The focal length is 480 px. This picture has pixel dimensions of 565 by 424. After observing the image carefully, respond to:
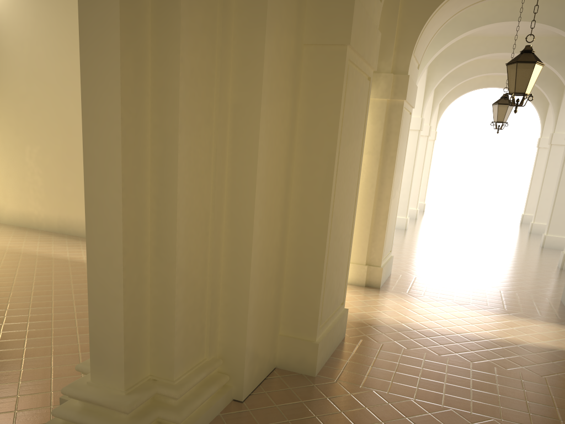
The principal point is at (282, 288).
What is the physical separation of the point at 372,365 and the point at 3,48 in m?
11.9

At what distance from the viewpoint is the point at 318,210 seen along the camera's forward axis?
5261 millimetres

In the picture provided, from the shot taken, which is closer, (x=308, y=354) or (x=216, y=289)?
(x=216, y=289)

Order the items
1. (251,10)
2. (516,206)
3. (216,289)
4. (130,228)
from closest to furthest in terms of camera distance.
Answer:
(130,228) → (251,10) → (216,289) → (516,206)

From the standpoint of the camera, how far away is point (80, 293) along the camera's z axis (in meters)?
7.93

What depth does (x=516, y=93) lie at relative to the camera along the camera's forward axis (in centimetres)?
676

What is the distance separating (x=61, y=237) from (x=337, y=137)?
9.23m

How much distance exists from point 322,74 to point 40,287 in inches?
232

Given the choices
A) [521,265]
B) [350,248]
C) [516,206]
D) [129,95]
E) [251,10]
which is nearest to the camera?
[129,95]

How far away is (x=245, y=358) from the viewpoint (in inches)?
191

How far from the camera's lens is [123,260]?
12.3 feet

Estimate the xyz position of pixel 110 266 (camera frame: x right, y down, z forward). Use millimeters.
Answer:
(-1351, -178, 3785)

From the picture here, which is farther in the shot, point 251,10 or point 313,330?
point 313,330

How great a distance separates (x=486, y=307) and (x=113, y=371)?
23.9ft

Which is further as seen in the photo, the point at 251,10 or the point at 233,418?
the point at 233,418

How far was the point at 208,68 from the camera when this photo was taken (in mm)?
3936

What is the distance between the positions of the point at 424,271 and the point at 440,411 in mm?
6822

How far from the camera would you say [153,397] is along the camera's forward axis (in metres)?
4.34

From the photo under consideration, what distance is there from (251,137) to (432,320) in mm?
5050

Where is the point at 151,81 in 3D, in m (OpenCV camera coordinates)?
(-1.00, -1.58, 3.67)

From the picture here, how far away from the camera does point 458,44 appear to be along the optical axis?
53.1ft

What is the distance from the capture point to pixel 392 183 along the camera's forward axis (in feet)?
30.4

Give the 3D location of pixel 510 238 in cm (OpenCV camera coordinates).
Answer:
(861, -192, 1823)
